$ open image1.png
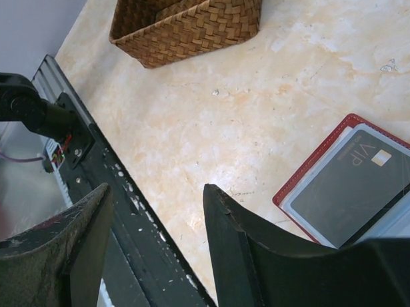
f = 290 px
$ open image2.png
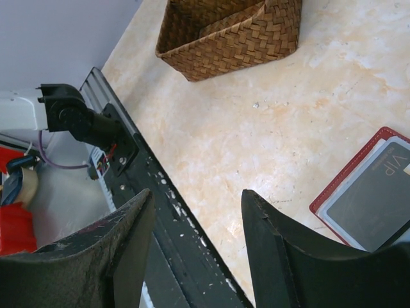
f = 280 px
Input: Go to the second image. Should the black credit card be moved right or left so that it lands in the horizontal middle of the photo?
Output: left
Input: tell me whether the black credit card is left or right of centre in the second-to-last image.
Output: right
